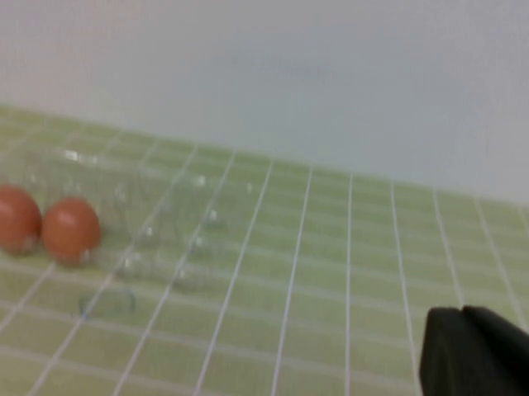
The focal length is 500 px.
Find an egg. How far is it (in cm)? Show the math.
Position in the image: (70, 223)
Edges: (52, 254), (90, 205)
Size in the image = √((90 - 52)² + (254 - 205)²) = 62 px
True size ≈ 4.8 cm
Distance = focal length × true size / size in the image = 500 × 4.8 / 62 = 38.7 cm
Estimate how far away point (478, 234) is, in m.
0.538
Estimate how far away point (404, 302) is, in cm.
42.9
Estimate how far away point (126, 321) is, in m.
0.370
